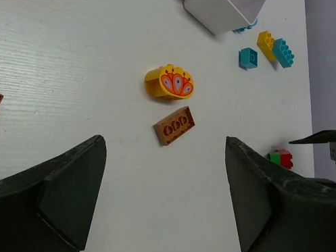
1. What's the spacing between the jaw tips and the orange-brown brick @ (174, 126)? Roughly is fine.
22 cm.
